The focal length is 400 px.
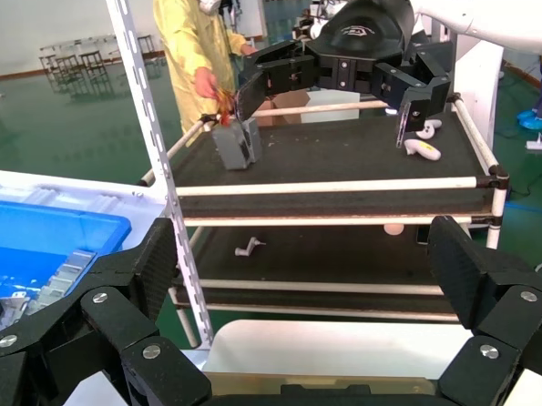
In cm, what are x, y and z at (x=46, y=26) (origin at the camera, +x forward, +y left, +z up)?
(545.7, 305.7, 240.7)

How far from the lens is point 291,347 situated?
2.367ft

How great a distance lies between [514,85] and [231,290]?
4381 millimetres

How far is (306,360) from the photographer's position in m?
0.696

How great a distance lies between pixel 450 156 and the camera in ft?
4.022

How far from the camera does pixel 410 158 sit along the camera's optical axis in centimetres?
126.1

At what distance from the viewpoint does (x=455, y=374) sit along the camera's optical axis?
0.077m

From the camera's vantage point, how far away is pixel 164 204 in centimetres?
67.0

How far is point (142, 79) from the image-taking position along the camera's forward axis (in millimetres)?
595

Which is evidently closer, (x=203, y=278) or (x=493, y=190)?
(x=493, y=190)

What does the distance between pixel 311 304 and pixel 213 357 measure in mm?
639

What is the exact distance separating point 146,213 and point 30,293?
21.5cm

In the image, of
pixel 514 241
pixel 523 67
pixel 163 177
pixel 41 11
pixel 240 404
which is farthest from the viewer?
pixel 41 11

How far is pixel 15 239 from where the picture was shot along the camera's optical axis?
0.559 m

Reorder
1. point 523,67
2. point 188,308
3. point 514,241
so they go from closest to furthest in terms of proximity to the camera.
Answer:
point 188,308 → point 514,241 → point 523,67

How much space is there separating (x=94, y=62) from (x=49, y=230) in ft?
19.656

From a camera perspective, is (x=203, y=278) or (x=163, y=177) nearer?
(x=163, y=177)

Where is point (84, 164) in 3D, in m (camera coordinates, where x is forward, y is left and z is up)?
(3.625, 1.696, 0.351)

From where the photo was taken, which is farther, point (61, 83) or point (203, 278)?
point (61, 83)

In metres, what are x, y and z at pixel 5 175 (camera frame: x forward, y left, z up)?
(0.735, 0.490, 0.051)

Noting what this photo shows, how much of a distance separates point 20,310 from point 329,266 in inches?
42.39

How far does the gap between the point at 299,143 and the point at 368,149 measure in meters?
0.267

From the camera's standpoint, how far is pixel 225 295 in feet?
4.549
